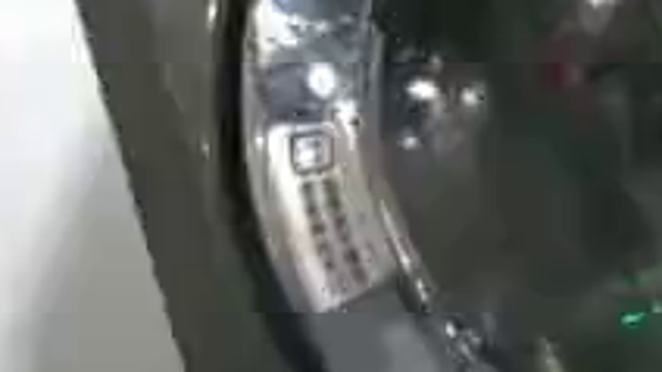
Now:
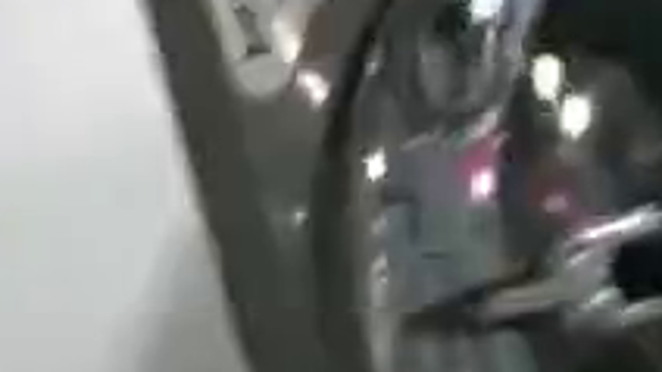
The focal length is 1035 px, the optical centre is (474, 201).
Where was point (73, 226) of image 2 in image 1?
out of view
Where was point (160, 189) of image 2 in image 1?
[60, 81]
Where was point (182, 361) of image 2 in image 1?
[78, 260]
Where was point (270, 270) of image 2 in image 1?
[159, 132]
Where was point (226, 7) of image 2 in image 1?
out of view
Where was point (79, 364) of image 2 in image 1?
out of view
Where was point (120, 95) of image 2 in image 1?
out of view
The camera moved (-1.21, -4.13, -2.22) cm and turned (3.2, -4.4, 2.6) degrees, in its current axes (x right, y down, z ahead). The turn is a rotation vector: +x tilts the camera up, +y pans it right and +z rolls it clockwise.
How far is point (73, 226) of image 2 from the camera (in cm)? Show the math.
In image 1: out of view, so can't triangulate
Depth ≈ 144.4 cm
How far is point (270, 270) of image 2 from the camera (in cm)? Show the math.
In image 1: (159, 132)
Lens distortion: small
With the camera's turn undone = (159, 132) rotated by (-3.2, 4.4, -2.6) degrees = (243, 203)
Disparity in y = 203 - 270 = -67 px
Pixels from centre = 203 - 201 = 2 px
Depth = (focal length · move down - pixels from centre · move ahead) / disparity = (1035 · (-4.13) - 2 · (-2.22)) / (-67) = (-4274.55 - (-4.44)) / (-67) = -4270.11 / (-67) = 63.7 cm
